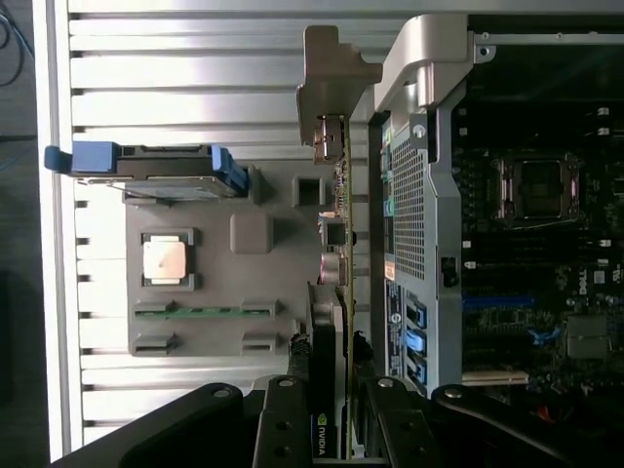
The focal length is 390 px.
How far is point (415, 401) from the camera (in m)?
0.099
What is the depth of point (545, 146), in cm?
40.1
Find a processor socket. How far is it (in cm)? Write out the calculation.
Position in the image: (538, 184)
Endpoints: (498, 190), (578, 190)
Apparent span = 578 − 498 = 80 px
True span ≈ 8.7 cm
Depth = focal length × true span / apparent span = 390 × 8.7 / 80 = 42.4 cm
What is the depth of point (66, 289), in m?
0.410
